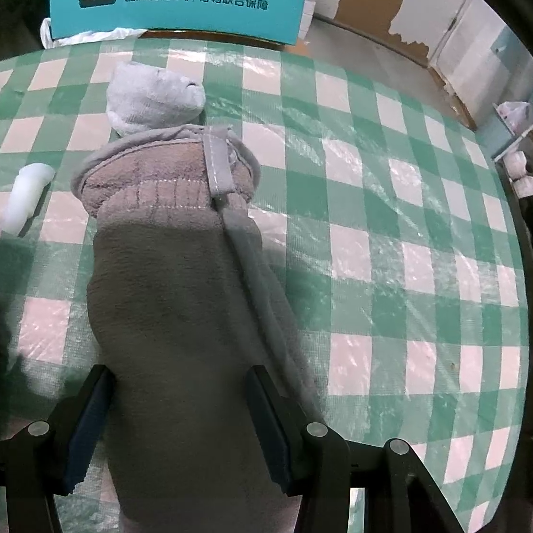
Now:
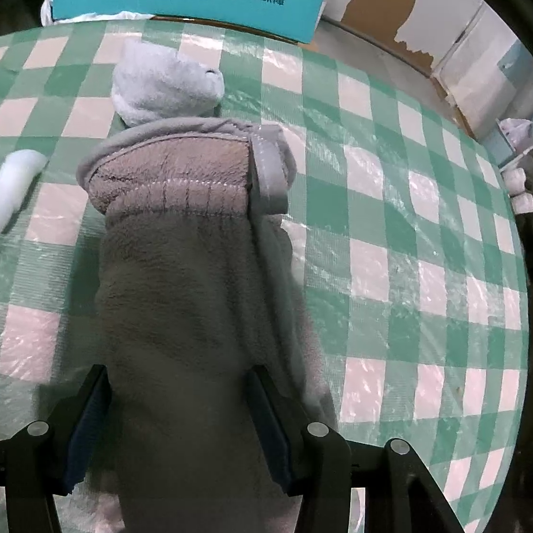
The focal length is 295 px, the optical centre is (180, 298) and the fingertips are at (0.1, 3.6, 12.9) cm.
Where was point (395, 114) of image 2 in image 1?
[374, 105]
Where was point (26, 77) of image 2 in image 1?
[31, 97]
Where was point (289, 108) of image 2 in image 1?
[269, 109]
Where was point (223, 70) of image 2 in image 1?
[206, 80]
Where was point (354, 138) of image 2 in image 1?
[332, 131]
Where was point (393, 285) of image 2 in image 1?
[375, 265]
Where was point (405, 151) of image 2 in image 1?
[384, 139]
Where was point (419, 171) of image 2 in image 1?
[399, 157]
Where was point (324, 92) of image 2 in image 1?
[302, 92]
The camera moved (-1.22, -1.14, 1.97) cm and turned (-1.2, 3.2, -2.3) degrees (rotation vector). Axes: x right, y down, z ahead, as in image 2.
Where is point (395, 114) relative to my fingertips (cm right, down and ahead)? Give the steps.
Match in image 1: (374, 105)
Lens distortion: too large to triangulate
Depth: about 15.3 cm
Right of the camera: about 17.3 cm
Down from the camera: about -14.8 cm
From the fingertips = (right, down, depth) - fingertips = (17.3, -14.8, 15.3) - (0.1, 3.6, 12.9) = (17.2, -18.4, 2.4) cm
Between the fingers? no
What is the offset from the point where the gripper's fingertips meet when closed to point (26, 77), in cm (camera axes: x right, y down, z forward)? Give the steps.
Match in image 1: (31, 97)
Lens distortion: too large to triangulate
Depth: about 14.9 cm
Right of the camera: about -11.4 cm
Down from the camera: about -16.4 cm
From the fingertips = (right, down, depth) - fingertips = (-11.4, -16.4, 14.9) - (0.1, 3.6, 12.9) = (-11.5, -20.0, 2.0) cm
Between the fingers? no
